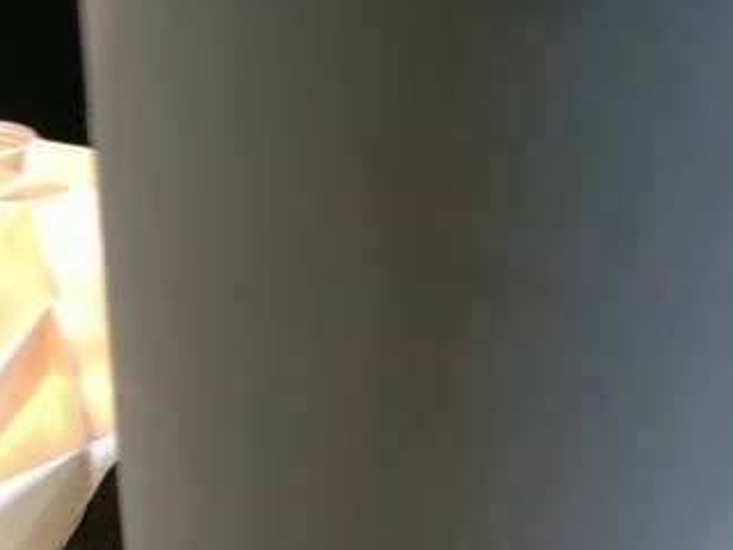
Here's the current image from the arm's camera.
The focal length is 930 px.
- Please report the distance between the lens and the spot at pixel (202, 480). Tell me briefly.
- 5.9 cm, roughly.
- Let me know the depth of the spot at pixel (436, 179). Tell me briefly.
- I'd say 4.9 cm.
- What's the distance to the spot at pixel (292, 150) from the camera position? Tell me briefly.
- I'd estimate 5.1 cm.
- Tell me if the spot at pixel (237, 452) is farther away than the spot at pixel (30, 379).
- No
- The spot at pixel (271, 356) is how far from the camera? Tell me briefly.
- It's 5.4 cm away.
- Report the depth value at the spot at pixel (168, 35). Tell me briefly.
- It's roughly 5.0 cm from the lens.
